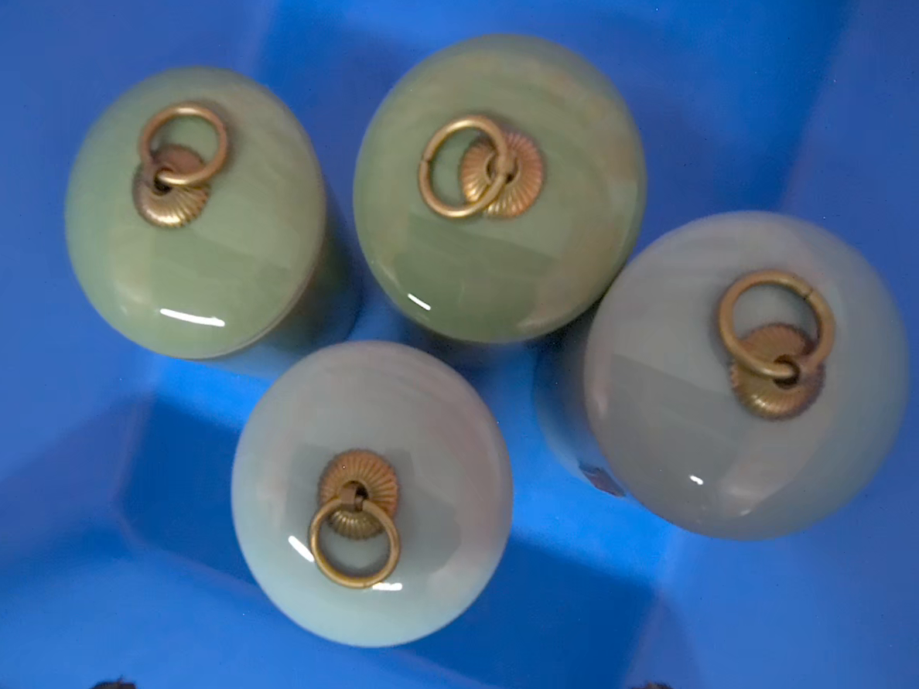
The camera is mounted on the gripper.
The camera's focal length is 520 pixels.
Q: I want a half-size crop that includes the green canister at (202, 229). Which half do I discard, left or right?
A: right
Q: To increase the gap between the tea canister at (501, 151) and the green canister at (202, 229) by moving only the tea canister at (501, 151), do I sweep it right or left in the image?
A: right
